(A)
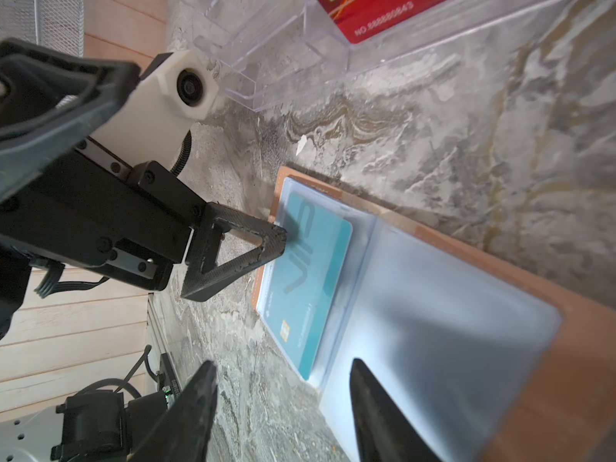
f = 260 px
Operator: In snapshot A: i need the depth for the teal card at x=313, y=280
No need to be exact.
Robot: 14 centimeters.
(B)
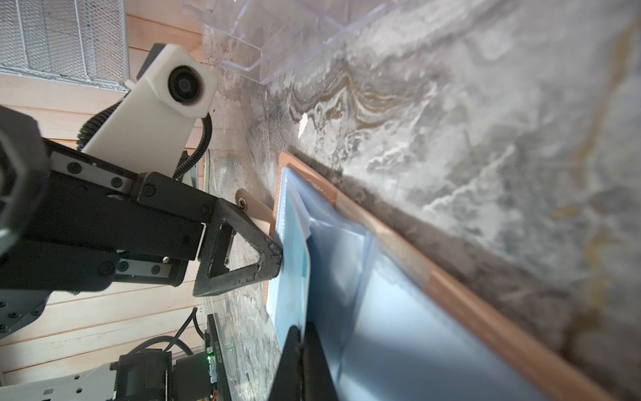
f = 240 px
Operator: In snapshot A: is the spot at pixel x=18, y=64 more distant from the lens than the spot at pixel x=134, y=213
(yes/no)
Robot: No.
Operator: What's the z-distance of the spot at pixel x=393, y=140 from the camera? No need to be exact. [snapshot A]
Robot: 12 centimeters.
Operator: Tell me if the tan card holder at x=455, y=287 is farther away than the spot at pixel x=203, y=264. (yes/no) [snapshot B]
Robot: No.
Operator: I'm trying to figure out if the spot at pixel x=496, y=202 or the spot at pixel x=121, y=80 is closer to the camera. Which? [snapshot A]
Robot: The spot at pixel x=121, y=80.
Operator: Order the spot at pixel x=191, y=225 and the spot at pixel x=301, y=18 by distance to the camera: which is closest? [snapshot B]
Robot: The spot at pixel x=301, y=18.
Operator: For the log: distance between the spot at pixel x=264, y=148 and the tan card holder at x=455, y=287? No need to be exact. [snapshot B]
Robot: 15 centimeters.
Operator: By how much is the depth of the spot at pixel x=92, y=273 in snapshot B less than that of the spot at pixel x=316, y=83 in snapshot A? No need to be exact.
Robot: 4 centimeters.
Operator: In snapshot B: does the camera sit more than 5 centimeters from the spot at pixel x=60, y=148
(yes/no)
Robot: Yes.
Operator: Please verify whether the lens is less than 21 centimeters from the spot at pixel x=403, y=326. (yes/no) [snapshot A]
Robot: Yes.
